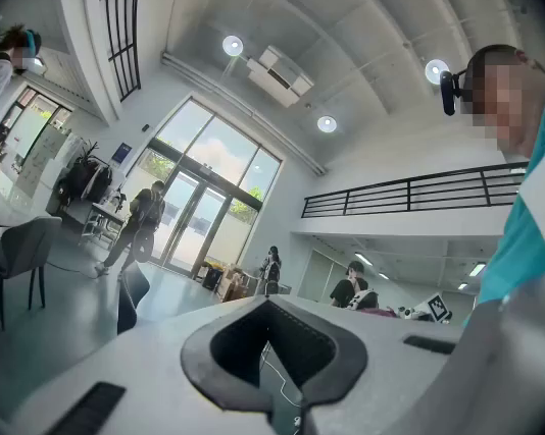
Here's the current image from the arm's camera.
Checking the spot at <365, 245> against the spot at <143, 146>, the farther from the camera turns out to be the spot at <365, 245>.
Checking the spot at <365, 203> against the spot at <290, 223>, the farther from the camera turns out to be the spot at <290, 223>.
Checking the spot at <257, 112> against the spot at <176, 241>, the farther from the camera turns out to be the spot at <257, 112>.
